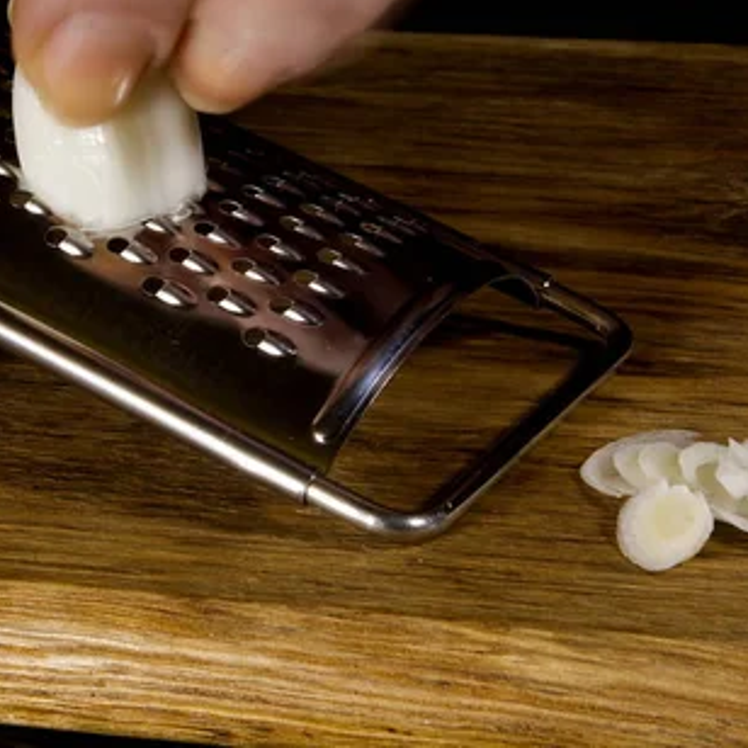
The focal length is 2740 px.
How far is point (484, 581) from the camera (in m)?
0.26
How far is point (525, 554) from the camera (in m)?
0.26
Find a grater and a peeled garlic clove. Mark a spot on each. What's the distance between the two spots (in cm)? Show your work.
Grater: at (193, 280), depth ~ 28.0 cm
Peeled garlic clove: at (112, 156), depth ~ 27.2 cm
Difference in the image plane ~ 1.5 cm
Depth difference = 28.0 - 27.2 = 0.8 cm
Distance = sqrt(difference in the image plane**2 + depth difference**2) = sqrt(1.5**2 + 0.8**2) = 1.7 cm
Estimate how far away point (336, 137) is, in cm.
34.0
